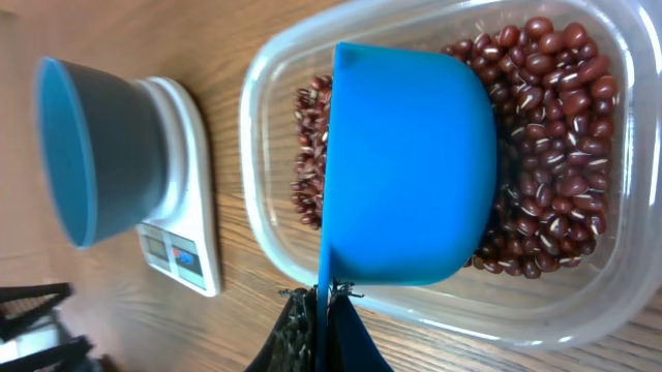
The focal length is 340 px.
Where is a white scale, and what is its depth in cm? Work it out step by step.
Position in the image: (176, 231)
Endpoints: (163, 77), (180, 282)
Span in the image = sqrt((180 - 163)^2 + (282 - 77)^2) = 206 px
Actual span ≈ 21.8 cm
Distance = focal length * actual span / span in the image = 340 * 21.8 / 206 = 36.0 cm
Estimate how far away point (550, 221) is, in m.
0.115
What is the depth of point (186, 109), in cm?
30.8
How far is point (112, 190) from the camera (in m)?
0.257
